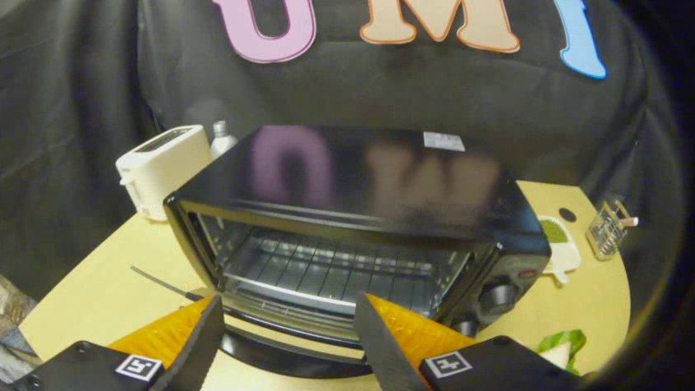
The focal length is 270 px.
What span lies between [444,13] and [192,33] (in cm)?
66.1

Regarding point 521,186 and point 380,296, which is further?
point 521,186

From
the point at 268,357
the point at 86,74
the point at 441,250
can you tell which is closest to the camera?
the point at 441,250

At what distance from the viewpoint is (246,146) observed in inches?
12.04

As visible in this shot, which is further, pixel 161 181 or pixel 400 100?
pixel 400 100

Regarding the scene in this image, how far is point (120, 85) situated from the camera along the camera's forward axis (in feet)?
1.698

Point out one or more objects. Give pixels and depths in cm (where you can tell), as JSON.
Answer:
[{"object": "toaster oven", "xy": [356, 233], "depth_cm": 18.5}, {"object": "food", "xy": [557, 347]}]

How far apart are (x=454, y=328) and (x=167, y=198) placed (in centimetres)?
32.0

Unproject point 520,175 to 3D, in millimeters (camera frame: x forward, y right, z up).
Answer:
(596, 457, 57)

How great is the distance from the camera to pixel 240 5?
0.487 m

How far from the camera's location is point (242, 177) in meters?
0.240

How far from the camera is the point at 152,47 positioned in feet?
1.738

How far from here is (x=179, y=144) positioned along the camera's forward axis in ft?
1.494

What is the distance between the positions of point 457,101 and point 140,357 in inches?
26.11

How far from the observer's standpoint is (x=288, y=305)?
29.1 centimetres

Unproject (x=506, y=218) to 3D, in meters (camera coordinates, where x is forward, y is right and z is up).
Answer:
(0.187, 0.128, -0.021)

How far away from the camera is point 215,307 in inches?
4.69

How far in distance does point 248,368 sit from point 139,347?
9.54 inches
